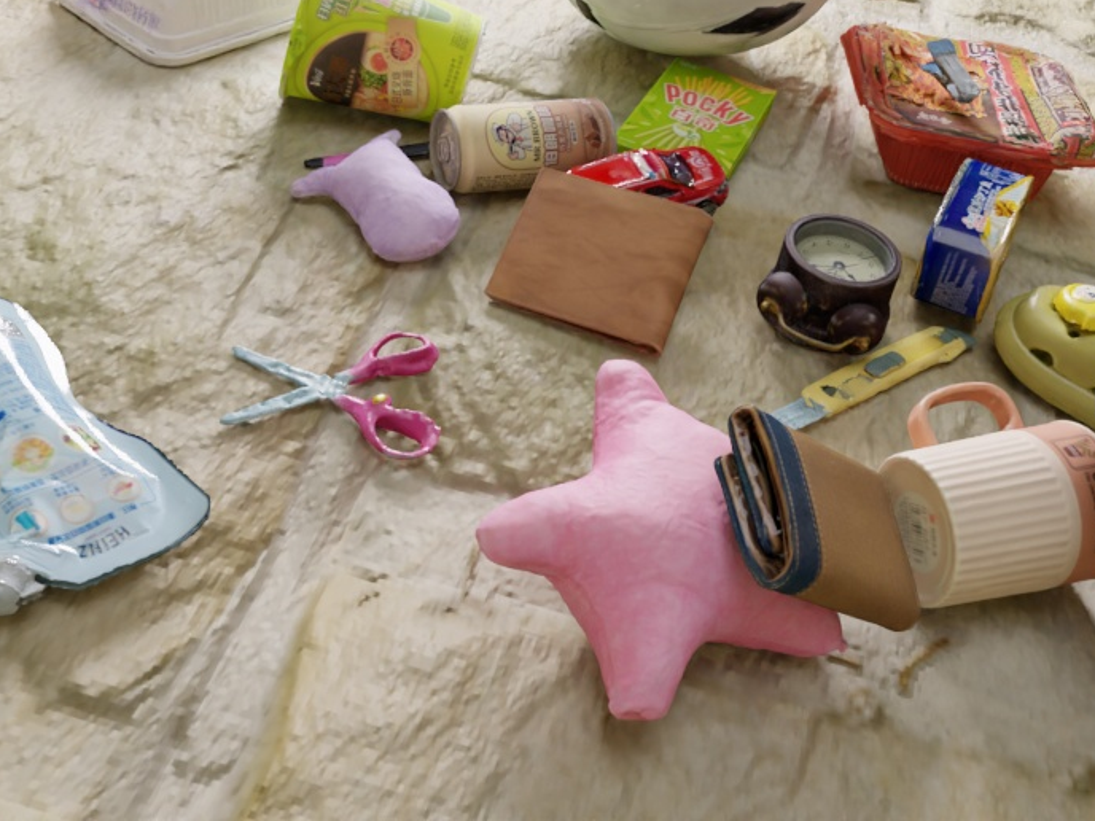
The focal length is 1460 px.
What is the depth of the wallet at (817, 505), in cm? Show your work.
Endpoints: (717, 473), (914, 579)
Real size ≈ 10.6 cm
Apparent size = √((914 - 717)² + (579 - 473)²) = 224 px
Distance from the camera = focal length · real size / apparent size = 1460 · 10.6 / 224 = 69.1 cm
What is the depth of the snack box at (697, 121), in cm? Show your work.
Endpoints: (639, 100), (753, 138)
Real size ≈ 8.8 cm
Apparent size = √((753 - 639)² + (138 - 100)²) = 120 px
Distance from the camera = focal length · real size / apparent size = 1460 · 8.8 / 120 = 107.1 cm
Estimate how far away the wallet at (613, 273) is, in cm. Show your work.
Endpoints: (512, 228), (688, 286)
Real size ≈ 11.3 cm
Apparent size = √((688 - 512)² + (286 - 228)²) = 185 px
Distance from the camera = focal length · real size / apparent size = 1460 · 11.3 / 185 = 89.2 cm
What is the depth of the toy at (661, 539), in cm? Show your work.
Endpoints: (604, 361), (838, 652)
Real size ≈ 17.8 cm
Apparent size = √((838 - 604)² + (652 - 361)²) = 373 px
Distance from the camera = focal length · real size / apparent size = 1460 · 17.8 / 373 = 69.7 cm
